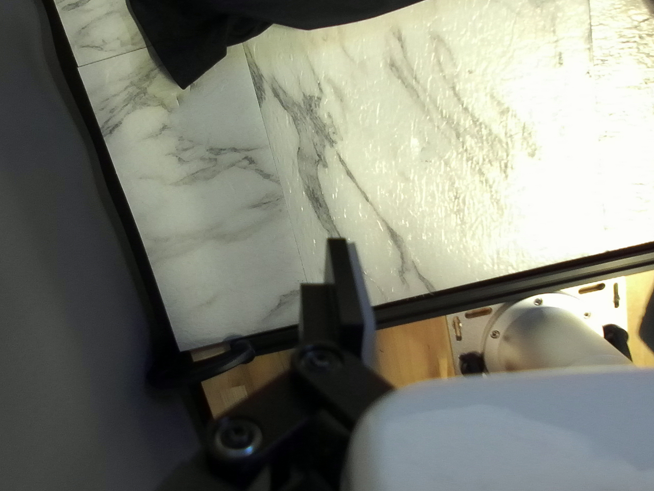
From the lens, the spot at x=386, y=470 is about 7.0 centimeters away.
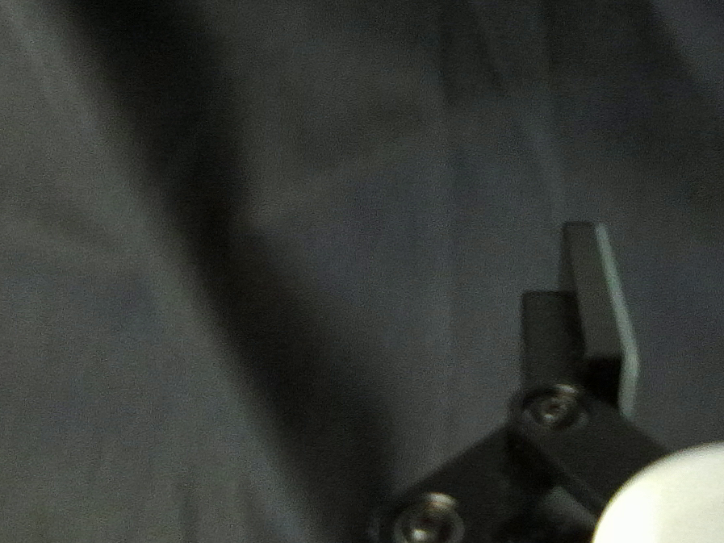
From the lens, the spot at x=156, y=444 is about 27.6 centimeters away.
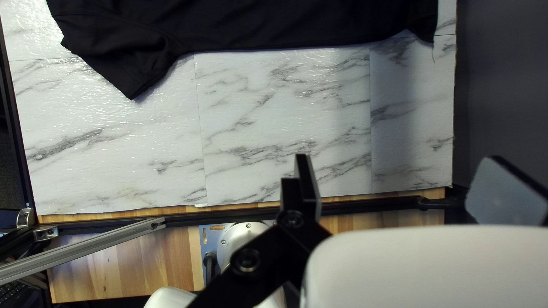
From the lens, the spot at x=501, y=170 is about 12.8 centimeters away.
